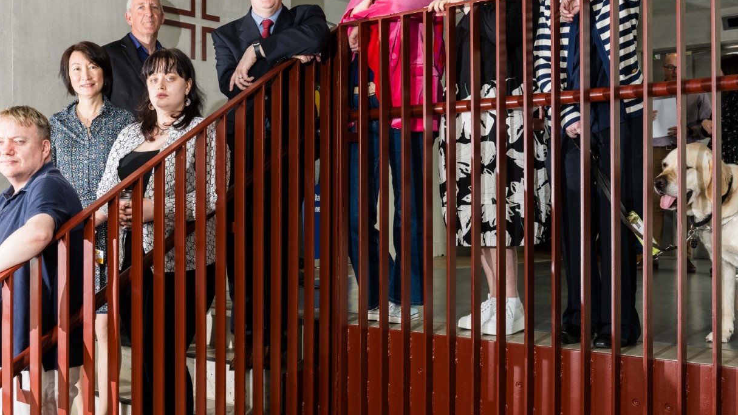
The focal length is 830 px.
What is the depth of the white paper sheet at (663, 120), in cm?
614.8
